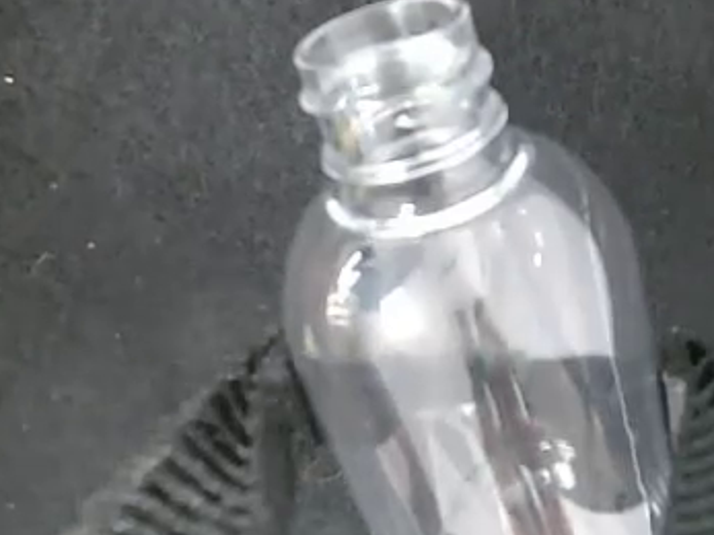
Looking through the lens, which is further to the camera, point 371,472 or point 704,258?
point 704,258

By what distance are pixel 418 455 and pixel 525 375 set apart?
0.054 feet

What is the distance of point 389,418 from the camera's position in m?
0.114

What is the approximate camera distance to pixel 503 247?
11.1 cm

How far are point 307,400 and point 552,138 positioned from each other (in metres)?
0.066

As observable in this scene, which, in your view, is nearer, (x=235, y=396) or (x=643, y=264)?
(x=235, y=396)

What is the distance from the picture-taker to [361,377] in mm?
114

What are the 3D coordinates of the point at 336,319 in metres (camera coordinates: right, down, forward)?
(-0.002, 0.006, 0.115)

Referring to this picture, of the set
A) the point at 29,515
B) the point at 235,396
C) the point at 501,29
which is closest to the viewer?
the point at 235,396

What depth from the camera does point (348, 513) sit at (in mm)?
169

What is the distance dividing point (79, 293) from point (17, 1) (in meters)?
0.050

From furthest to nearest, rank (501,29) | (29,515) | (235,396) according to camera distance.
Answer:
1. (29,515)
2. (501,29)
3. (235,396)

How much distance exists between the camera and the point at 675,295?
0.525 feet

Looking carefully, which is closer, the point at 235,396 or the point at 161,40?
the point at 235,396

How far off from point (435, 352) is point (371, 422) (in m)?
0.012

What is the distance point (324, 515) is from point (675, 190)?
3.33 inches

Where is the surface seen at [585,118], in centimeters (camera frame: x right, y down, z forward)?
(3.9, -2.6, 15.6)

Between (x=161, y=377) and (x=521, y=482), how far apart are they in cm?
7.9

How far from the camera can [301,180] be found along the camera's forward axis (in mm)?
162

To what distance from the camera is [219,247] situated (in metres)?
0.165

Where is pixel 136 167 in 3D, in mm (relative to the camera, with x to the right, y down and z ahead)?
(-37, -17, 165)

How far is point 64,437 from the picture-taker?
174 millimetres

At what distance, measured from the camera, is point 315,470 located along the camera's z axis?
167 millimetres
